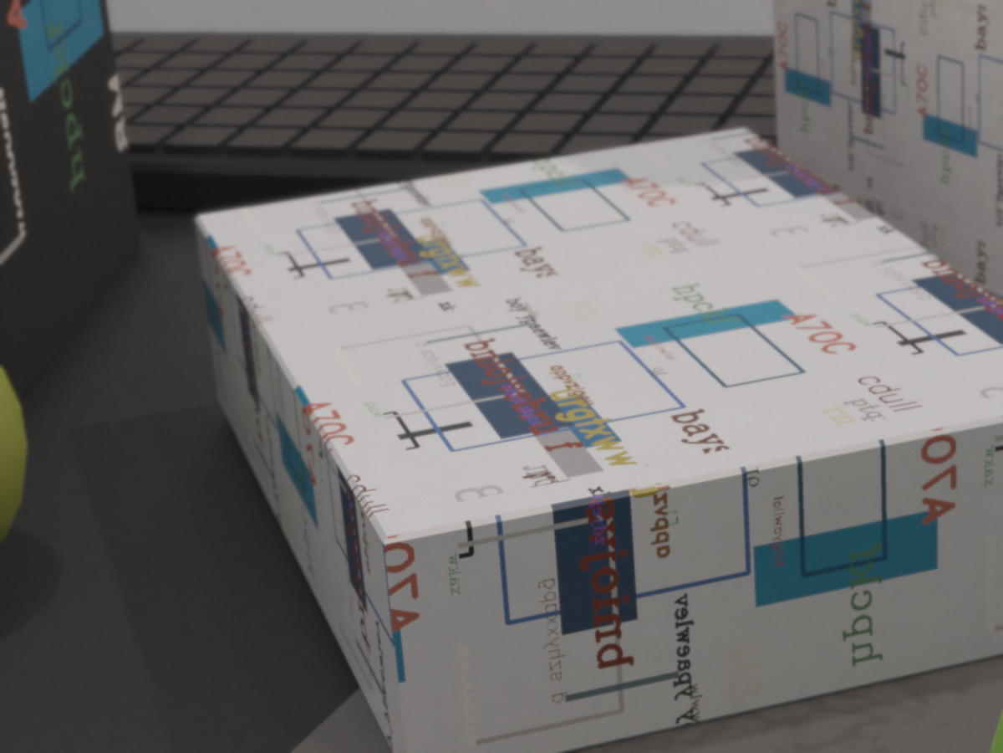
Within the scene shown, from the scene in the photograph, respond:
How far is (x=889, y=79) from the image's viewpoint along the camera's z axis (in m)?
0.535

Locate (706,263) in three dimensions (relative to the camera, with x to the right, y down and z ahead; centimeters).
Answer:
(3.9, -2.1, 45.2)

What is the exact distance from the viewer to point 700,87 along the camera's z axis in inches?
26.32

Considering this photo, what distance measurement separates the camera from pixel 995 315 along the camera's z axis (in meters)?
0.416

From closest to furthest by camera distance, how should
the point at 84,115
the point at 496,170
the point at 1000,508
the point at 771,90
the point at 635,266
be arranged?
1. the point at 1000,508
2. the point at 635,266
3. the point at 496,170
4. the point at 84,115
5. the point at 771,90

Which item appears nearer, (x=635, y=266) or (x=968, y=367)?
(x=968, y=367)

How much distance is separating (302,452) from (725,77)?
296mm

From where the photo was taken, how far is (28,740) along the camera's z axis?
1.302 feet

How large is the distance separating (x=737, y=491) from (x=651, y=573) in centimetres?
1.8

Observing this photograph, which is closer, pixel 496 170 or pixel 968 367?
pixel 968 367

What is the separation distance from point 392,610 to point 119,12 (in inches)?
29.34

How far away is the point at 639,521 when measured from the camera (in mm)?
364

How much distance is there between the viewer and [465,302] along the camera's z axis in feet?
1.451

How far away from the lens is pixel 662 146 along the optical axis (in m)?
0.522

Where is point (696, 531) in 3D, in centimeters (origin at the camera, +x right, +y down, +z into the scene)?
(3.0, 2.4, 36.8)

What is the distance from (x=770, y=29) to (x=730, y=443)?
621mm

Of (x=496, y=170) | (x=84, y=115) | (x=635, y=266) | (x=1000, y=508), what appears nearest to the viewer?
(x=1000, y=508)

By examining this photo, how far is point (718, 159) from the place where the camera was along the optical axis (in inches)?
20.12

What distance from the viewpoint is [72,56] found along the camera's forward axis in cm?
57.6

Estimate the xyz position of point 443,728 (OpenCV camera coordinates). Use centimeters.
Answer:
(-0.9, 5.4, 36.7)

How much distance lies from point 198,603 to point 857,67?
207mm

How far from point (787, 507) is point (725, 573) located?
1.4cm

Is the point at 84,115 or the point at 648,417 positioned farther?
the point at 84,115
